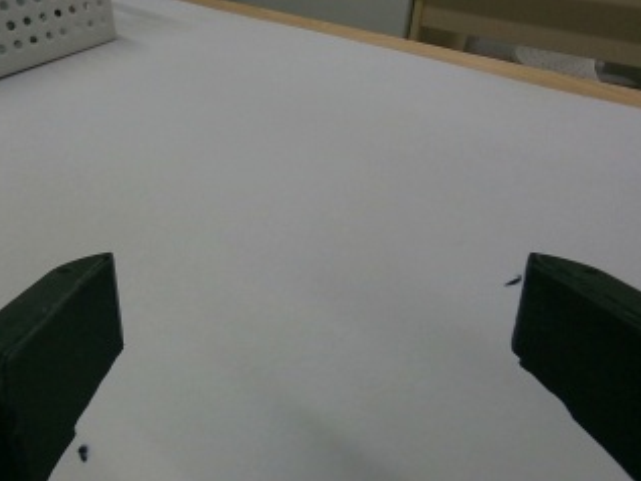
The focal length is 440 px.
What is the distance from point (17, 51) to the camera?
35.6 cm

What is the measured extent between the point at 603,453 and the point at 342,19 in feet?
5.243

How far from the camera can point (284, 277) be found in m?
0.206

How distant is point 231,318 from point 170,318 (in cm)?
2.6

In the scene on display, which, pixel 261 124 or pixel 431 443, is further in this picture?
pixel 261 124

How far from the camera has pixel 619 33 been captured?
3.926ft

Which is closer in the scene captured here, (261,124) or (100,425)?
(100,425)

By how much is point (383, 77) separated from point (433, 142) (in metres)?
0.108

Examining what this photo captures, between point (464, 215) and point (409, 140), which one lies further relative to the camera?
point (409, 140)

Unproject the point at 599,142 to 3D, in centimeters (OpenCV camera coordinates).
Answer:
(18.6, -6.6, 31.3)

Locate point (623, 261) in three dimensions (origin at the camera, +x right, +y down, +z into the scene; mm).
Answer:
(145, 10, 227)

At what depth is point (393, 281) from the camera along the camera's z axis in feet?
0.682

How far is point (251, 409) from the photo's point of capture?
15.7 cm

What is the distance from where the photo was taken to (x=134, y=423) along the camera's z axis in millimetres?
150

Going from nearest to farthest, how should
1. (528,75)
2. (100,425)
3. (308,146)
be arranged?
(100,425)
(308,146)
(528,75)

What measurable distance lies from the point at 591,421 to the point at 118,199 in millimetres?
236

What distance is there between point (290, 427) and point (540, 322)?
9.6 centimetres

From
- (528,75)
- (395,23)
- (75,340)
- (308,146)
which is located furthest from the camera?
(395,23)

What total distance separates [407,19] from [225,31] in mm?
1136

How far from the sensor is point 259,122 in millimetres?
316

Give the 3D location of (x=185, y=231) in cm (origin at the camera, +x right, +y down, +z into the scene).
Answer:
(-7.2, -0.5, 22.6)

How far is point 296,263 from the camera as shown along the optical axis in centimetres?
21.3

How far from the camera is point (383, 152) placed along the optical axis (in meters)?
0.291
